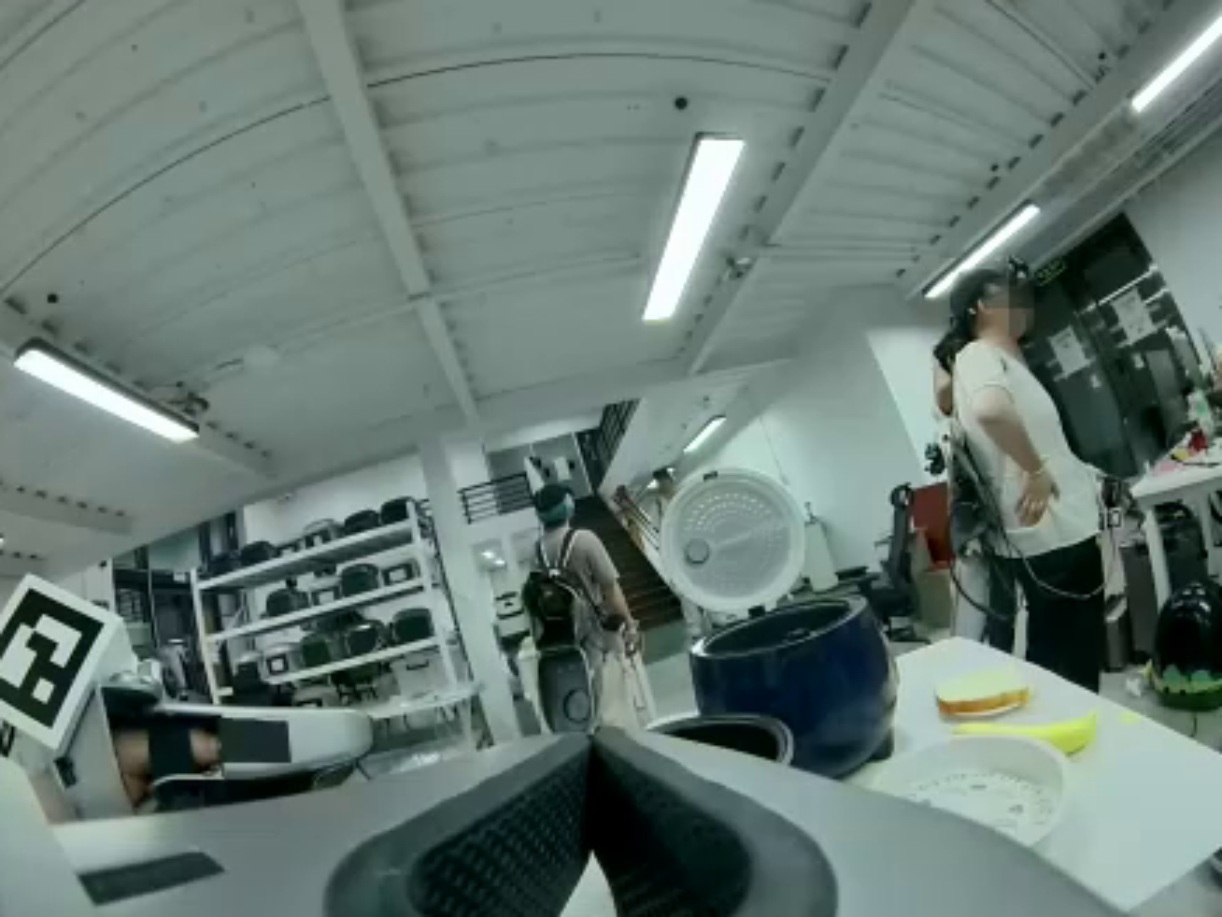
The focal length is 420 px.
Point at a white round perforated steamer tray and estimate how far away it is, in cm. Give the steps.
Position in the image: (730, 534)
Endpoints: (662, 539), (802, 539)
Apparent size = 802 - 662 = 140 px
True size ≈ 26.2 cm
Depth = focal length · true size / apparent size = 420 · 26.2 / 140 = 78.6 cm
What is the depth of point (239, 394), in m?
2.301
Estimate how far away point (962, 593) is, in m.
1.015
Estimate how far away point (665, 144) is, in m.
1.592
